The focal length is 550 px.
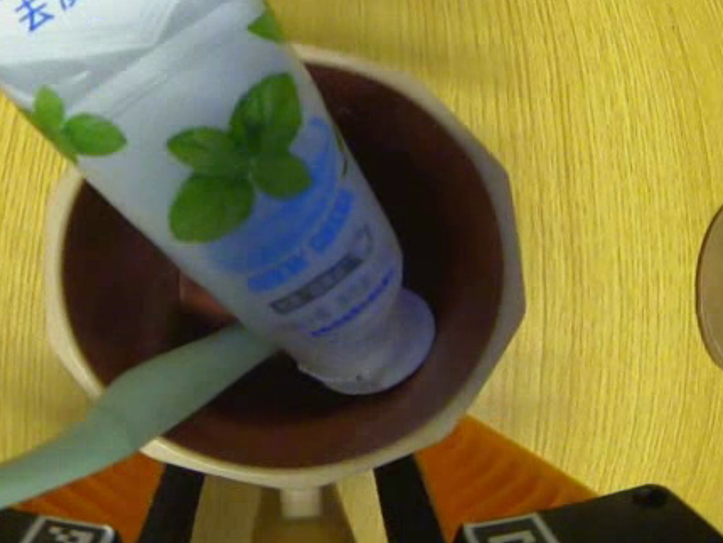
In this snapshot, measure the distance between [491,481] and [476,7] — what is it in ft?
0.567

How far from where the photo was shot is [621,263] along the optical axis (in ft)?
0.577

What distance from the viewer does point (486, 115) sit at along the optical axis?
0.563 feet

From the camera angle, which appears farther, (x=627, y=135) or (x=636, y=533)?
(x=627, y=135)

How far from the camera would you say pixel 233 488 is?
0.161m

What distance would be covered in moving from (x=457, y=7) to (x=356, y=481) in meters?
0.191

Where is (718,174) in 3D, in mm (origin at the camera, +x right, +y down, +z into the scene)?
(150, -37, 185)

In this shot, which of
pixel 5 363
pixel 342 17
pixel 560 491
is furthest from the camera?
pixel 342 17

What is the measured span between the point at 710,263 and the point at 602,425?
0.081 metres

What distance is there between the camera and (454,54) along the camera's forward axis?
0.171m

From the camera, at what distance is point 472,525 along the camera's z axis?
83mm

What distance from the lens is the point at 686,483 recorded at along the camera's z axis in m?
0.180

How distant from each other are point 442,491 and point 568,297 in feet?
0.320

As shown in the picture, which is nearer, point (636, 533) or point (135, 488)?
point (636, 533)

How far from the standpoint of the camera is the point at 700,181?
0.183m

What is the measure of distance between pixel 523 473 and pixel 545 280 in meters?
0.085

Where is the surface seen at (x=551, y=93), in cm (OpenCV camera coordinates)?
(7.0, -6.9, 17.5)

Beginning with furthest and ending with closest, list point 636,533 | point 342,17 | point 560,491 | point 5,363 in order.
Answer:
1. point 342,17
2. point 5,363
3. point 560,491
4. point 636,533

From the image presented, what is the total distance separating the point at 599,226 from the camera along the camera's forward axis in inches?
6.88

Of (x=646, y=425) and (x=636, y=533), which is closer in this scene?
(x=636, y=533)

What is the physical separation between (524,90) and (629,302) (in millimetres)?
93

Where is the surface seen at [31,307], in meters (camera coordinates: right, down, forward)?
(-0.103, 0.017, 0.148)

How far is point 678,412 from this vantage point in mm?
179
